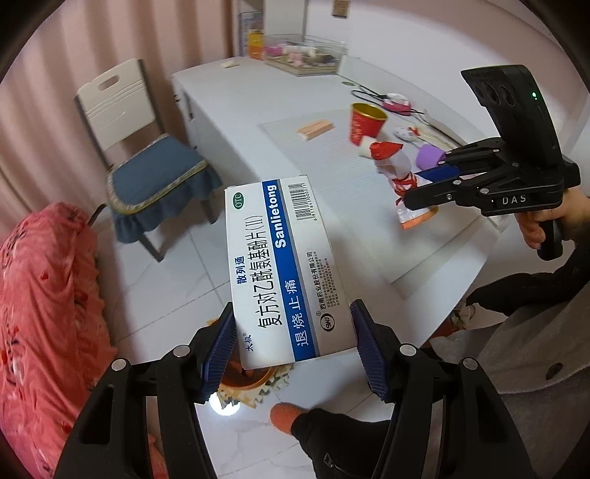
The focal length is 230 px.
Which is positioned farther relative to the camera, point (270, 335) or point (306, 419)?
point (306, 419)

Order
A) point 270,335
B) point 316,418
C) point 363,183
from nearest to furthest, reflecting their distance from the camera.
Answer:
point 270,335, point 363,183, point 316,418

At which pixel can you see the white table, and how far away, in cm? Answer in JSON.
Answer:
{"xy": [229, 100], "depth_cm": 51.0}

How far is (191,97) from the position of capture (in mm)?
540

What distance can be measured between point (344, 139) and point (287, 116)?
5.97 inches

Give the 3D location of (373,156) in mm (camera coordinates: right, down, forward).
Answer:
(55, -66, 137)

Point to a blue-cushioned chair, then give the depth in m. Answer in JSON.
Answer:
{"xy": [147, 170], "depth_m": 0.778}

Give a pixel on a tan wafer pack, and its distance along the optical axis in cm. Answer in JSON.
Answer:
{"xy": [315, 129], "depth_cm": 40.6}

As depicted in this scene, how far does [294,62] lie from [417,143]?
53.1cm

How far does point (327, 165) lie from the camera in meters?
0.371

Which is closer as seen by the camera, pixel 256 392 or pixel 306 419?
pixel 306 419

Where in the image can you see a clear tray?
(306,55)

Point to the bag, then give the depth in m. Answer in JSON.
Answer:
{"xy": [395, 162], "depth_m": 0.138}

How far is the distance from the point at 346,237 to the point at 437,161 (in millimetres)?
253

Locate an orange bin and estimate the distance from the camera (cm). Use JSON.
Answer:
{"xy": [247, 374], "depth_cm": 71.7}

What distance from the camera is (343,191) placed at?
0.343 m

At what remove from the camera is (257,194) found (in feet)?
0.440

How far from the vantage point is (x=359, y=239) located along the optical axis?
30.0 cm

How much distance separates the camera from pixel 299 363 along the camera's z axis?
0.844m

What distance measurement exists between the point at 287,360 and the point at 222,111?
584 mm

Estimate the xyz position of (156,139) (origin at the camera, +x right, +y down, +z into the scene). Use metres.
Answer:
(-0.690, -0.575, 0.895)

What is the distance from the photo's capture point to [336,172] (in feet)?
1.193

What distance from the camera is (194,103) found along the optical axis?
521mm
